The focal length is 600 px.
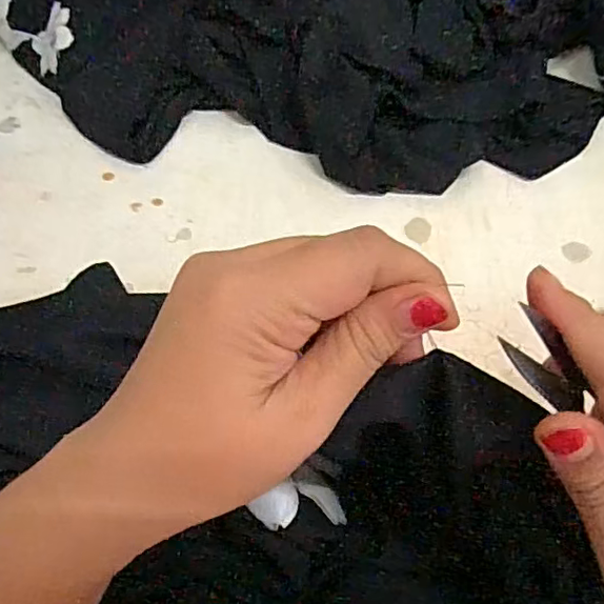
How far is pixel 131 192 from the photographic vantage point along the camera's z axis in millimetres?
550

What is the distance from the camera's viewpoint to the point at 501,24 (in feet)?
2.069

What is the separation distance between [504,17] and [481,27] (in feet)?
0.104

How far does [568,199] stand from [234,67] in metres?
0.329

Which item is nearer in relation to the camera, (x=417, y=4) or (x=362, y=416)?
(x=362, y=416)

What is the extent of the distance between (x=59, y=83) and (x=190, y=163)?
0.562ft

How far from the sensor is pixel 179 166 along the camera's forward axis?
56.8cm

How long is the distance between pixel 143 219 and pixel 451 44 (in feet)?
1.059

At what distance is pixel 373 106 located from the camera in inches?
21.77

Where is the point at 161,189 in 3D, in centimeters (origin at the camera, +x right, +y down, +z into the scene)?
(-12.7, -9.6, 55.2)

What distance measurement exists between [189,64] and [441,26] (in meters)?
0.237

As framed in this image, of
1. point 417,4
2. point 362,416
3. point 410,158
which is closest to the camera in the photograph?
point 362,416

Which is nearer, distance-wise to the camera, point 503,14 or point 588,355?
point 588,355

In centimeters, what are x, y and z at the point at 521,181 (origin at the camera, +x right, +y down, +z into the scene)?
(19.1, -10.0, 56.8)

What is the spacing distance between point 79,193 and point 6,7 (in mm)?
232

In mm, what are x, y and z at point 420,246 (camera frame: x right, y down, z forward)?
(96, -41, 520)

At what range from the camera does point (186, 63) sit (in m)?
0.617

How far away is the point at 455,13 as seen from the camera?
62.6 centimetres

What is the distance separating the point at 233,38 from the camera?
2.041 feet

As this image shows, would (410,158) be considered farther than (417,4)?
No

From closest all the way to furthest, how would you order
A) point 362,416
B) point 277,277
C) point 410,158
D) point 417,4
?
point 277,277, point 362,416, point 410,158, point 417,4

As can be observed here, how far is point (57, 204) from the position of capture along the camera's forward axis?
53.5 cm

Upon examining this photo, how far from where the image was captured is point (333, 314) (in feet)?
0.554
